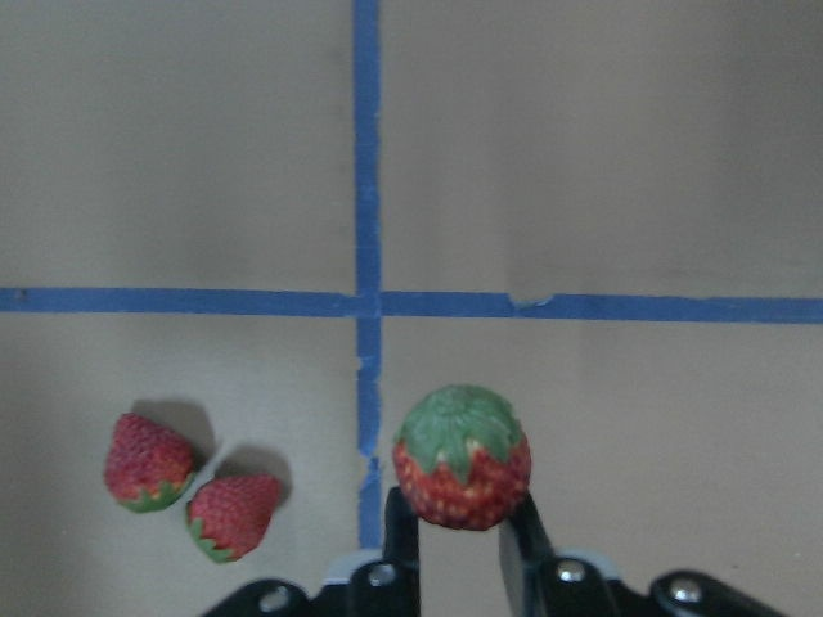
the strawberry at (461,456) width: 3.0 centimetres
